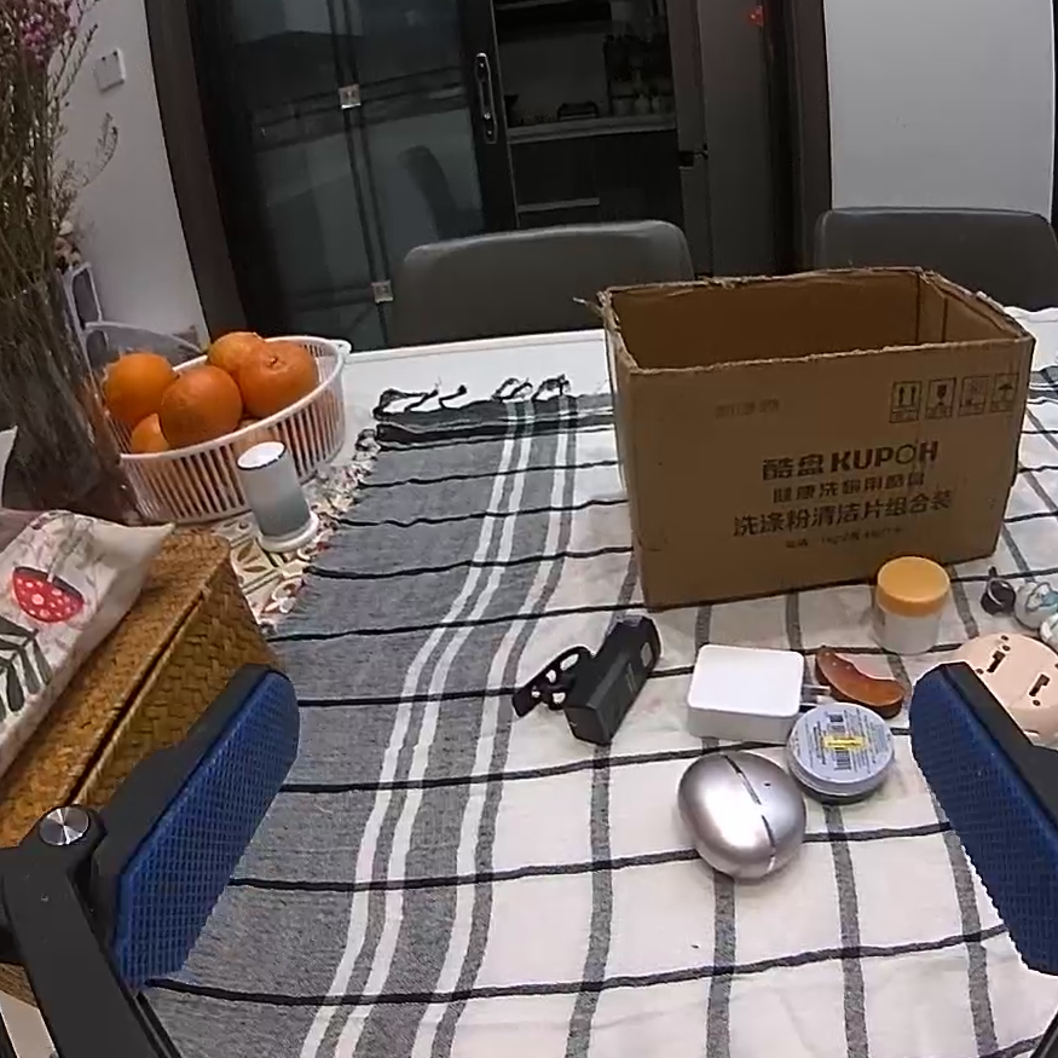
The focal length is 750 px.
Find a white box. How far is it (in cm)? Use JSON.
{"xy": [746, 692], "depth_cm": 33.9}
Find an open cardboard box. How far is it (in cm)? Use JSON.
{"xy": [819, 435], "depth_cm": 37.5}
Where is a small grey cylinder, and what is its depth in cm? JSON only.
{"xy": [281, 498], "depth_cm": 50.7}
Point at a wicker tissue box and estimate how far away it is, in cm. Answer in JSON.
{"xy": [113, 699], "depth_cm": 25.9}
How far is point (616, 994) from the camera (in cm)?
23.1
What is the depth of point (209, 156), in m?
1.595
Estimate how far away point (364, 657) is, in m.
0.413
